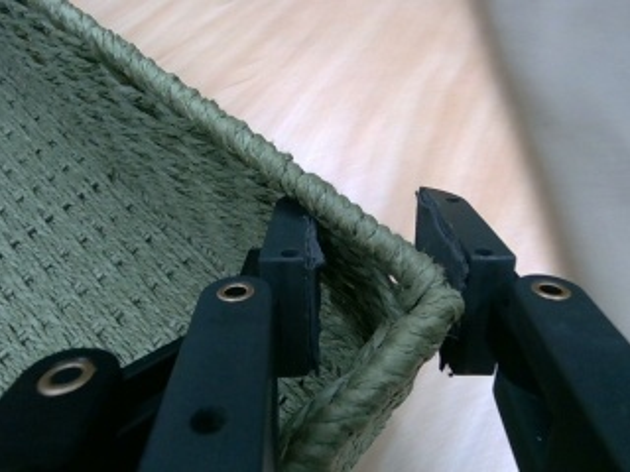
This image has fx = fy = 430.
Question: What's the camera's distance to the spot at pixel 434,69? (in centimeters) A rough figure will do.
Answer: approx. 27 centimeters

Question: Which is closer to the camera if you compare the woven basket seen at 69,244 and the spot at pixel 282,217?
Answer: the spot at pixel 282,217

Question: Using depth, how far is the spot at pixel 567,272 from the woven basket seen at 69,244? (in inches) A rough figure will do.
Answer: approx. 9 inches

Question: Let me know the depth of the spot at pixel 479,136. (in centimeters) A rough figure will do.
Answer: approx. 24 centimeters

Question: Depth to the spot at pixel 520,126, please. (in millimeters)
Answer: approx. 238 millimeters

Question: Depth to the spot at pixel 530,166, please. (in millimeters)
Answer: approx. 223 millimeters

